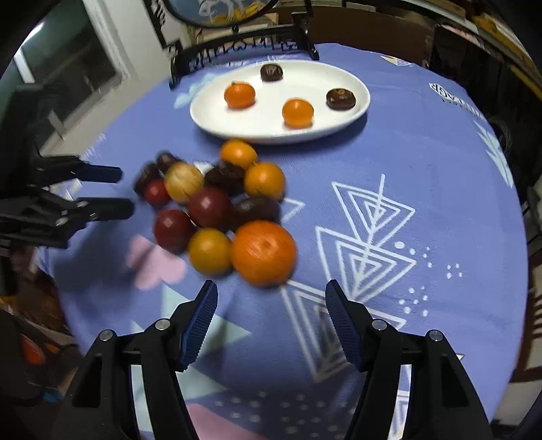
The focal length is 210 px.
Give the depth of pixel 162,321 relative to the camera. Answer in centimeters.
It's roughly 7.5 cm from the lens.
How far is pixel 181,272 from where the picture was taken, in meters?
Its depth is about 0.172 m.
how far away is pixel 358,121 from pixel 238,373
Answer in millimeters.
Close to 306 mm.
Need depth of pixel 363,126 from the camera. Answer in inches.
Looks like 8.9 in.
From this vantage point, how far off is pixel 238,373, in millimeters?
125 mm or so.
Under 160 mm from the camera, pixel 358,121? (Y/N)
N
